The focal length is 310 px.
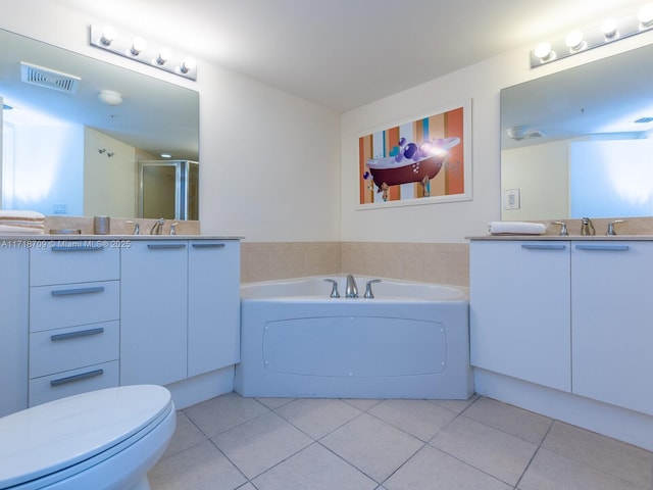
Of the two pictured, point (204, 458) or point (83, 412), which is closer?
point (83, 412)

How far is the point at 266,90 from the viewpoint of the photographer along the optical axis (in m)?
2.63

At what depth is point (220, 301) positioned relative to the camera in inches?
71.5

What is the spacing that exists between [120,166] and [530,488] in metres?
2.56

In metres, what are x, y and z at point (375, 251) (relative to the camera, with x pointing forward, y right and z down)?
(2.91, 0.46, 0.06)

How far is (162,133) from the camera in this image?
211 cm

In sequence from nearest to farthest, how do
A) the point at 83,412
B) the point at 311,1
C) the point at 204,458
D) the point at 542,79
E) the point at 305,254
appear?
the point at 83,412 < the point at 204,458 < the point at 311,1 < the point at 542,79 < the point at 305,254

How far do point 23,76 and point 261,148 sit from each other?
1424mm

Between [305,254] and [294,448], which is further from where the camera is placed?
[305,254]

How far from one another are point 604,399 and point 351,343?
3.95ft

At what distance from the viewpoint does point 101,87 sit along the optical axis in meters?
1.85

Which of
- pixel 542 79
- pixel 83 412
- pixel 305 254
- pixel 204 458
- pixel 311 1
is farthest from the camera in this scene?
pixel 305 254

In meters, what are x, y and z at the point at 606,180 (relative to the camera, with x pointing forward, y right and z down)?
(1.80, 1.61, -0.37)

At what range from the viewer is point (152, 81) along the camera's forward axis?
2.05m

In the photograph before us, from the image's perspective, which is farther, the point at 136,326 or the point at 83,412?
the point at 136,326

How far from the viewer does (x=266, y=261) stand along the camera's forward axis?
263 cm

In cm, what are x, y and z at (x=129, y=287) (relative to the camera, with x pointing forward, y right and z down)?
(149, -94, 20)

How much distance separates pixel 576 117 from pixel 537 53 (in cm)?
49

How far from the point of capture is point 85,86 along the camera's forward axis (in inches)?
70.6

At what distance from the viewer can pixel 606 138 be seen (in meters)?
1.83

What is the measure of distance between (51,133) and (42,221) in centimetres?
53

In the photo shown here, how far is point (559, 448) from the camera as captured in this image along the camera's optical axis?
55.1 inches

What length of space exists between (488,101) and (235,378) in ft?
8.35
